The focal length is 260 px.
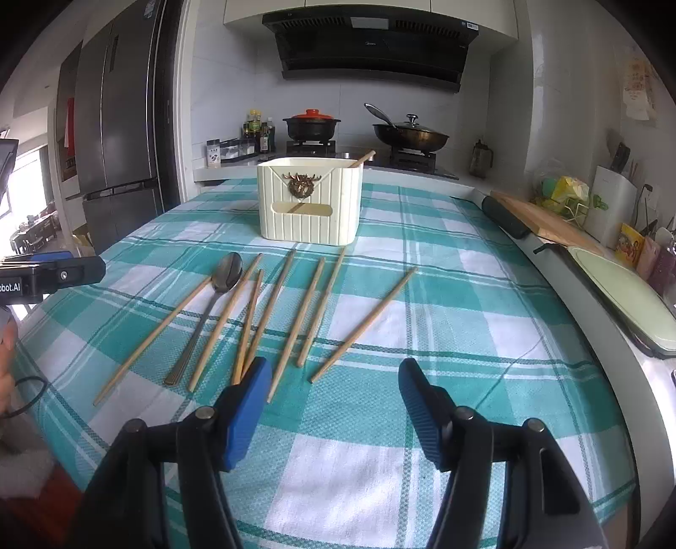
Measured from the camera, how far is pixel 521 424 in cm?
15.5

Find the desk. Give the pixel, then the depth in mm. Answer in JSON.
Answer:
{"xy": [465, 296], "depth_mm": 309}

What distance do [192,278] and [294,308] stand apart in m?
0.16

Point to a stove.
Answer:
(384, 160)

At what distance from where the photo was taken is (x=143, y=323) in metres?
0.24

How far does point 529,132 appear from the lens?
606mm

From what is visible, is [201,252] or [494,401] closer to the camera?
[494,401]

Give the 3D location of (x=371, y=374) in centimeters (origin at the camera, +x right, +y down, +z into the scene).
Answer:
(3.2, 7.0, 21.0)

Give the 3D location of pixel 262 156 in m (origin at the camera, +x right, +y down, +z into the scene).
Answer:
(-0.324, -0.618, 1.040)

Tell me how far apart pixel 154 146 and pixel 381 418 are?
3.771 ft

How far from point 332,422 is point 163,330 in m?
0.20

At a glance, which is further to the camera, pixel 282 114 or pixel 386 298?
pixel 282 114

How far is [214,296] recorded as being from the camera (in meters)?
0.29

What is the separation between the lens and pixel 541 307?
0.29 meters

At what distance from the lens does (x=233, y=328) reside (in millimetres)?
243

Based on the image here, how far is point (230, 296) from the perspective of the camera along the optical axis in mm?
287

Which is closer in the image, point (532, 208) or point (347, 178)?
point (347, 178)

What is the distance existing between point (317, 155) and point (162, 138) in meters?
0.64

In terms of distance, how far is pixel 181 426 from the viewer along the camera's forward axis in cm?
6.4

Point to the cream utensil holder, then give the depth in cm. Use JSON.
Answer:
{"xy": [311, 207], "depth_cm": 37.7}
